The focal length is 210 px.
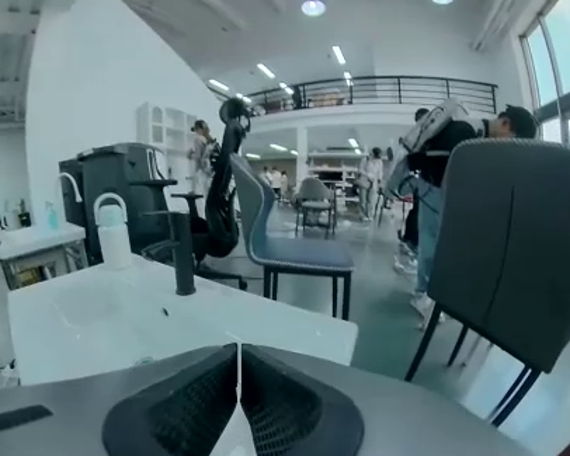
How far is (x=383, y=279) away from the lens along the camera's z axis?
1.650 m

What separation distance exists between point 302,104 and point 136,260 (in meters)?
5.800

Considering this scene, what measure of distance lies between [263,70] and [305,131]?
210.4cm

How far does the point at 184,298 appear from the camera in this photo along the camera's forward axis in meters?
0.400

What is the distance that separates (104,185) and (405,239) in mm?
3001

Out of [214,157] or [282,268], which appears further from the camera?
[214,157]

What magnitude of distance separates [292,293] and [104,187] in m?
1.620

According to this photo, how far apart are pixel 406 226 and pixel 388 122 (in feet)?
10.386

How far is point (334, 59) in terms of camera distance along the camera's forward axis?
466.2cm

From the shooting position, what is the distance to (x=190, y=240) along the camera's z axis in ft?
1.311

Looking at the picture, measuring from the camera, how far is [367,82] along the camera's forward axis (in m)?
4.507

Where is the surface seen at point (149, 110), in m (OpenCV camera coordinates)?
(-1.703, -1.602, 2.233)

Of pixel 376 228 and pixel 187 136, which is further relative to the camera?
pixel 376 228

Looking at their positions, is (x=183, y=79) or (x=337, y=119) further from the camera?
(x=337, y=119)

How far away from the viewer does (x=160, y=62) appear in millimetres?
2317

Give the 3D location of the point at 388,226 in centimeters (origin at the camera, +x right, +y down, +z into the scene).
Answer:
(175.1, -3.6, 353.2)

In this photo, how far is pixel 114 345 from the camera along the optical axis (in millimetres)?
248

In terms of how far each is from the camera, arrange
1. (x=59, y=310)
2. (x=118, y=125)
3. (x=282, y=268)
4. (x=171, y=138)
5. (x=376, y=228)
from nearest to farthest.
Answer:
(x=59, y=310), (x=282, y=268), (x=118, y=125), (x=171, y=138), (x=376, y=228)

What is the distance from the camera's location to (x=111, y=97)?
1.766 meters

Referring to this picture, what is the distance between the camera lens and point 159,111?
2.395 metres

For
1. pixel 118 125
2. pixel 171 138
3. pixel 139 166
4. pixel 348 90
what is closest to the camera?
pixel 139 166

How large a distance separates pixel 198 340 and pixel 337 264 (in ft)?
1.911

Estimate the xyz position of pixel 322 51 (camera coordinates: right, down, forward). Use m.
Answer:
(1.108, -4.434, 4.587)
